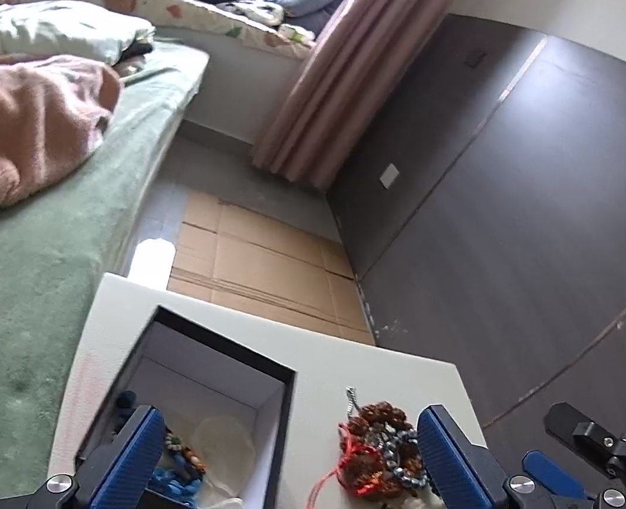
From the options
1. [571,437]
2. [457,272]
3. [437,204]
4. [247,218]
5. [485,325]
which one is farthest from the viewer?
[247,218]

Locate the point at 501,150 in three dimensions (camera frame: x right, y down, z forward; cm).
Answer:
(55.6, -32.5, 94.4)

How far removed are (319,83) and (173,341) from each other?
1457mm

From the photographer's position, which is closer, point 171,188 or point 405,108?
point 171,188

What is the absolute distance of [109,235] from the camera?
0.333 metres

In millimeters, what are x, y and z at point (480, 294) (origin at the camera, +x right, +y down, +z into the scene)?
(435, 91, 866)

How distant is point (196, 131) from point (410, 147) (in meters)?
0.975

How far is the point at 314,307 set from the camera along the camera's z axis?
3.777 feet

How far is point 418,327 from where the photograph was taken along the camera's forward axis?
3.359 feet

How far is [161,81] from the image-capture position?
77.9 cm

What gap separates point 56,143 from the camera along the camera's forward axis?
0.321 meters

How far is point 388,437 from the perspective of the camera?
0.933ft

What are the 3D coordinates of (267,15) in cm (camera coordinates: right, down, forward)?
(-18.8, -115.3, 145.4)

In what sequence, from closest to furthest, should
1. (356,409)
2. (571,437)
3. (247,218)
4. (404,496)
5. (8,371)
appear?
(571,437) → (8,371) → (404,496) → (356,409) → (247,218)

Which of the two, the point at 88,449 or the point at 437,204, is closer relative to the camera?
the point at 88,449

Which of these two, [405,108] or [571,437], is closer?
[571,437]

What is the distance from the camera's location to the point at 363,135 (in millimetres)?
1736

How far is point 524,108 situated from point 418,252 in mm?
584

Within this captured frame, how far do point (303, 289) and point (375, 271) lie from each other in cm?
29.1

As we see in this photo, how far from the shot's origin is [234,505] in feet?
0.582

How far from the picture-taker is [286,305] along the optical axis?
42.86 inches

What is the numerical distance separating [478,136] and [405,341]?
69.7 cm

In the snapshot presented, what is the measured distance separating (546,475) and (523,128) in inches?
38.93
